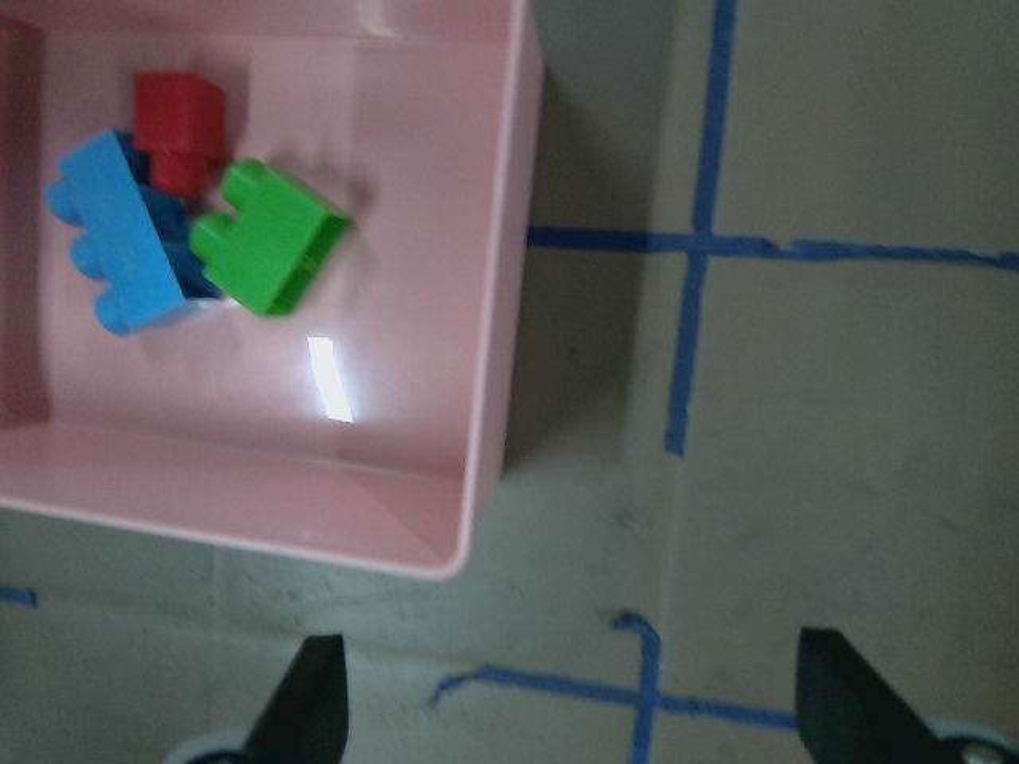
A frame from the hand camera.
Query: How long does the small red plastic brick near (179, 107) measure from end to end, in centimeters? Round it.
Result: Roughly 6 centimeters.
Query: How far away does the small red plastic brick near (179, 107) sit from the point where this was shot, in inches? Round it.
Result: That's 14 inches.
